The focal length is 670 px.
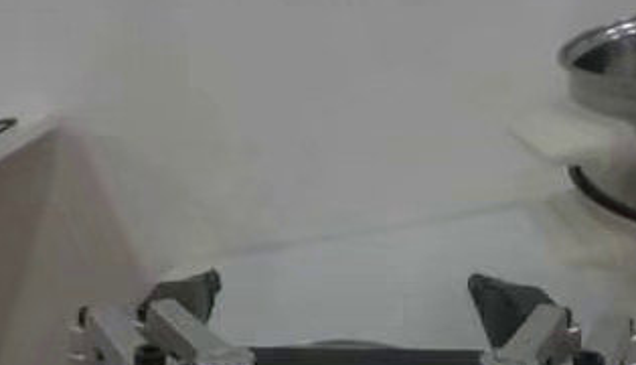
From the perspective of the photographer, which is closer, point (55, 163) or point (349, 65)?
point (349, 65)

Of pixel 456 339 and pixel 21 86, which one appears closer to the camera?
pixel 456 339

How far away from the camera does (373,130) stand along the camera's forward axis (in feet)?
2.40

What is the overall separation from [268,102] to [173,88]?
0.11 meters

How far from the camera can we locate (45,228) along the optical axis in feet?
2.64

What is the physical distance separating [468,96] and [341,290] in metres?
0.25

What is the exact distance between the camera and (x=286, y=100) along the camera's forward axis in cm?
72.8

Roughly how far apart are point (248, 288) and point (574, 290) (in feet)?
1.05

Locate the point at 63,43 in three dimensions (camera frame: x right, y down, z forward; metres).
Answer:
(-0.282, -0.154, 0.729)

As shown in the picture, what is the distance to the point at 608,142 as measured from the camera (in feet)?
1.09

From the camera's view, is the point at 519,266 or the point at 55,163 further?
the point at 55,163

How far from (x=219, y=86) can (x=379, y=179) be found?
20.5 cm

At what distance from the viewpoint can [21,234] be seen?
2.660 feet

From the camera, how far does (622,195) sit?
1.159 ft

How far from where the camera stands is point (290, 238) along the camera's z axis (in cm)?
78.0

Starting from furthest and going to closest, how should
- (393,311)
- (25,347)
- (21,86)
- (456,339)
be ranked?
(25,347), (21,86), (393,311), (456,339)

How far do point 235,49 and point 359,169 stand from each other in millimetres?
189

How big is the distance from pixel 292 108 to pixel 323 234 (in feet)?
0.49

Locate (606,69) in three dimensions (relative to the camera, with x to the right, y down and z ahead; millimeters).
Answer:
(196, -76, 444)

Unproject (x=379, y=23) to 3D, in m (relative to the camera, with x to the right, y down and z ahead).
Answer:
(0.065, -0.168, 0.692)

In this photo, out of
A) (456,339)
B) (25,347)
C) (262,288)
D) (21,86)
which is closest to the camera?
(456,339)

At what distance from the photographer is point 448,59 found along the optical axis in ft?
2.29

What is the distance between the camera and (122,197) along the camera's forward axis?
2.574 feet
